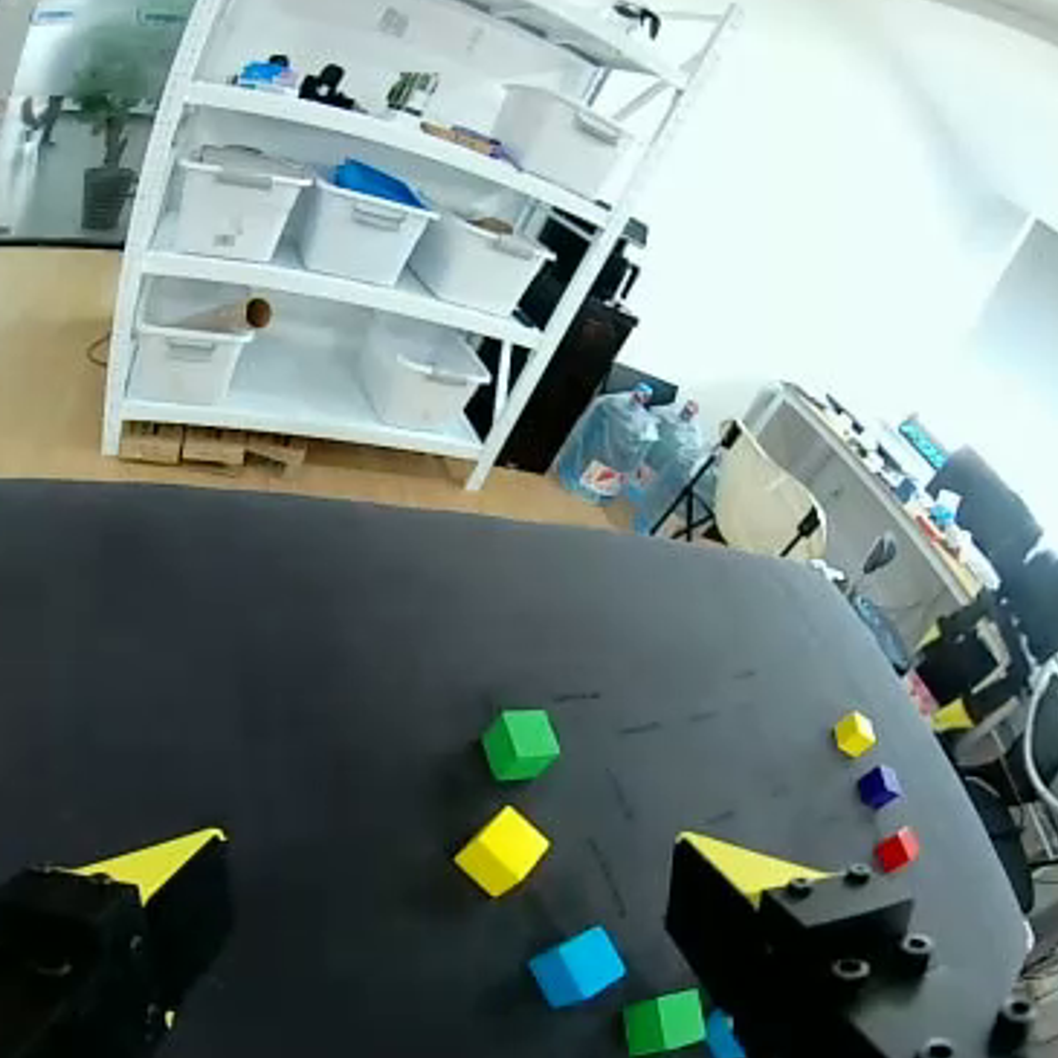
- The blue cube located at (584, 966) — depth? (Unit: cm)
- 25.1 cm
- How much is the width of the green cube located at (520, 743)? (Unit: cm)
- 3.9 cm
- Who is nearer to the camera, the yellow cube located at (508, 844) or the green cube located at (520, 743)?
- the yellow cube
